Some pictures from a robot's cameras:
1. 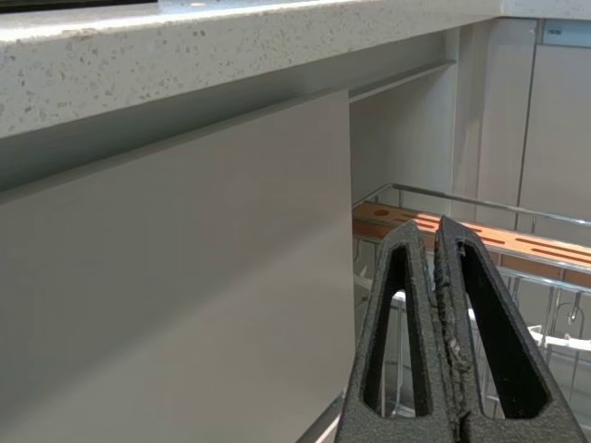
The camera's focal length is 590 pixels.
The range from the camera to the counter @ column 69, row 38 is 0.275 m.
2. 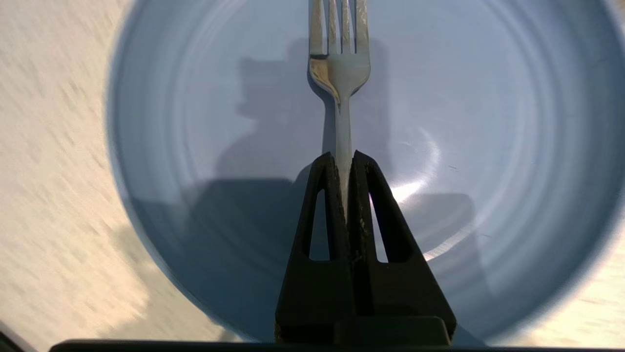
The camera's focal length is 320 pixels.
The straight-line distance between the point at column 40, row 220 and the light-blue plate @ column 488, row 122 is 0.194 m.
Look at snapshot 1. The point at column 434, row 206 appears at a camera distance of 0.830 m.
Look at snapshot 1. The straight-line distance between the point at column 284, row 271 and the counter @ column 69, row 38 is 0.273 m.
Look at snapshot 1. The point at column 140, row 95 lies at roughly 0.315 m from the camera.
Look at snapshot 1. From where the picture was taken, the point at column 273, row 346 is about 0.508 m away.
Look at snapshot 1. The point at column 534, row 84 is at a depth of 0.773 m.
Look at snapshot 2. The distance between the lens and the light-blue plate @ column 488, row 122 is 0.129 m.
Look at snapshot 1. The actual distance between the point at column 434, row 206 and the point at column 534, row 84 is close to 0.214 m.
